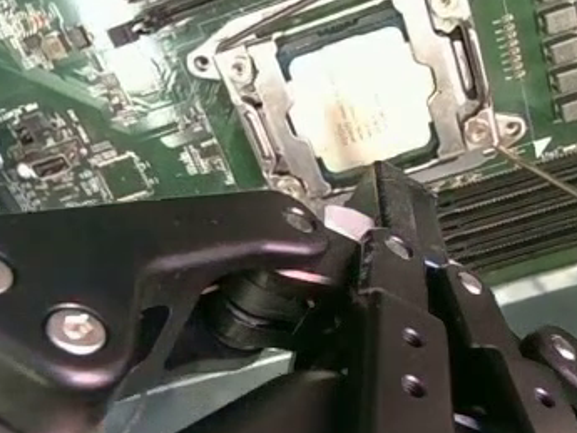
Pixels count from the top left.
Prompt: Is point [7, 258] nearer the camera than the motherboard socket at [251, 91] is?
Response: yes

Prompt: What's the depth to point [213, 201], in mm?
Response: approx. 108 millimeters

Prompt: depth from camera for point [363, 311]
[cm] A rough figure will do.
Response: approx. 10 centimeters

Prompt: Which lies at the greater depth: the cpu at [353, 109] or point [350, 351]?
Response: the cpu at [353, 109]

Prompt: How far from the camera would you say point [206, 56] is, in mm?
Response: approx. 228 millimeters

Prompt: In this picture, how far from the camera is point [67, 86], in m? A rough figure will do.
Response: approx. 0.24 meters

